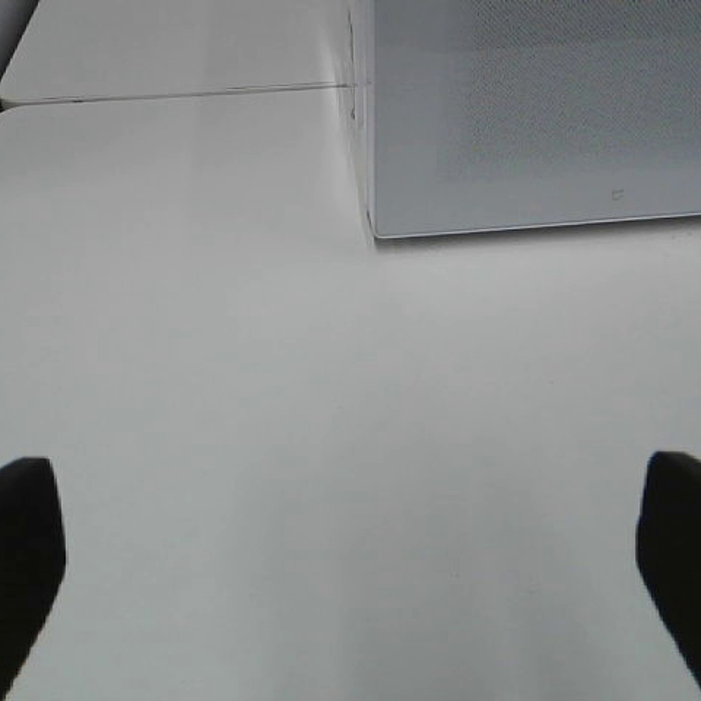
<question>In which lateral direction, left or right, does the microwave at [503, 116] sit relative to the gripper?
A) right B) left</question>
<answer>A</answer>
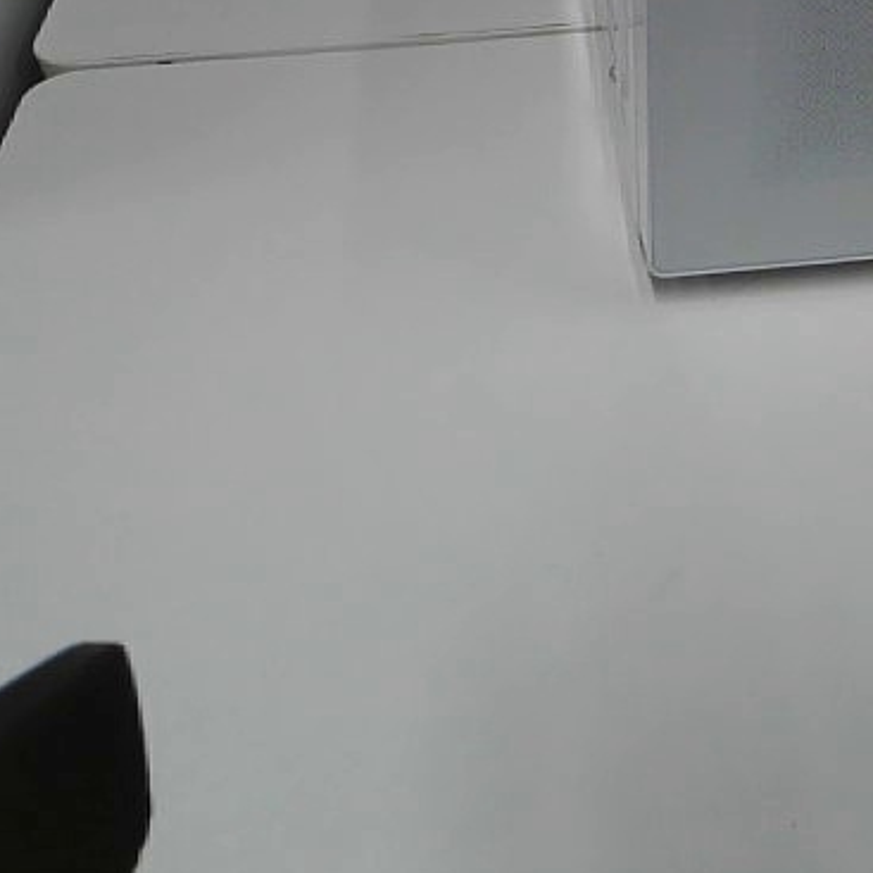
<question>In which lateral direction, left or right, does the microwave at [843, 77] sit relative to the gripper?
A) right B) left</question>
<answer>A</answer>
